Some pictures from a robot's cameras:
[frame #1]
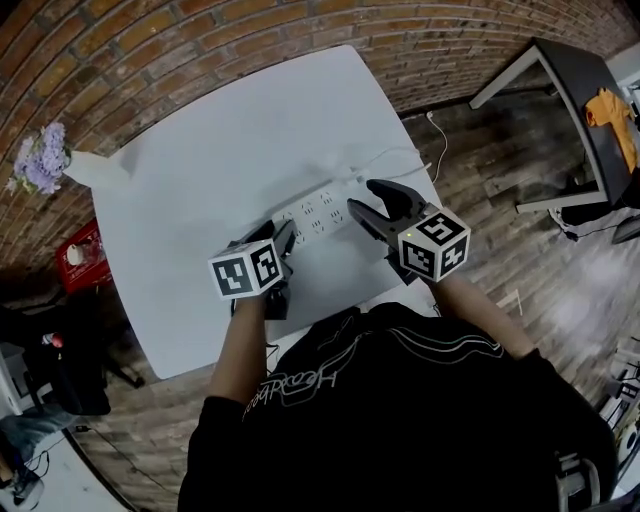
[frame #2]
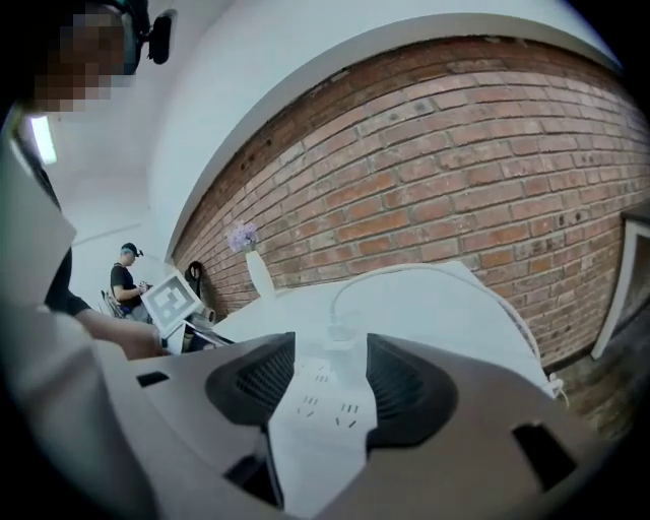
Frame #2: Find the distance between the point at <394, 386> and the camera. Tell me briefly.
Looks like 7.1 cm.

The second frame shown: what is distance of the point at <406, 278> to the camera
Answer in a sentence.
The camera is 39.8 cm from the point at <406, 278>.

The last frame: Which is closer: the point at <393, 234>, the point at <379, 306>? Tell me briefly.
Closer: the point at <379, 306>

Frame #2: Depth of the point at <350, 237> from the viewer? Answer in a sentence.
It's 50.3 cm away.

